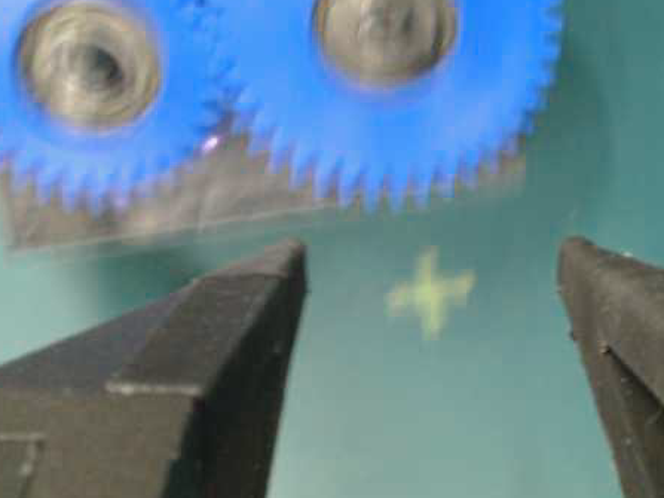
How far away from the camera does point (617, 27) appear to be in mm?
285

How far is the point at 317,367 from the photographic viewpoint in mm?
308

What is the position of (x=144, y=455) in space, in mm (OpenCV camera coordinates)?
(-16, 17, 82)

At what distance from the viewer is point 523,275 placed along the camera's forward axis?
30.1 cm

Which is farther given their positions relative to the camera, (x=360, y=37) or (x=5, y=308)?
(x=5, y=308)

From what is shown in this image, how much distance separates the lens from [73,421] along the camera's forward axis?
8.5cm

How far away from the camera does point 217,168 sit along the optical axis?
27.4 cm

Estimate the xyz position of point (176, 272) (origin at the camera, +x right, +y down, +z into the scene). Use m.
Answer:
(-0.048, 0.007, 0.303)

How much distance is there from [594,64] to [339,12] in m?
0.102

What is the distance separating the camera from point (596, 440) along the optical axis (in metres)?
0.312

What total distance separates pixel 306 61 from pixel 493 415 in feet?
0.466

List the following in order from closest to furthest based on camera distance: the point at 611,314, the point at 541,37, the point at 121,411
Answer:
the point at 121,411 → the point at 611,314 → the point at 541,37

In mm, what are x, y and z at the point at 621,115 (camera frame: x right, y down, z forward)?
(88, -41, 291)

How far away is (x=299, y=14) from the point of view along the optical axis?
0.223 meters

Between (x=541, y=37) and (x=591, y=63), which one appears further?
(x=591, y=63)

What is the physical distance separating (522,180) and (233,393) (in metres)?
0.202

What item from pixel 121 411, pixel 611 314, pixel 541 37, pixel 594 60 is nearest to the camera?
pixel 121 411

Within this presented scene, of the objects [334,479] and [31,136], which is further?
[334,479]

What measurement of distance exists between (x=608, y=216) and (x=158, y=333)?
0.718ft

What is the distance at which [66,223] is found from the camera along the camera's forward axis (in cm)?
27.6

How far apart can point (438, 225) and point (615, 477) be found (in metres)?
0.103

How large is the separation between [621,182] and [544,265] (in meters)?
0.035

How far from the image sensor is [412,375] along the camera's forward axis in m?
0.308
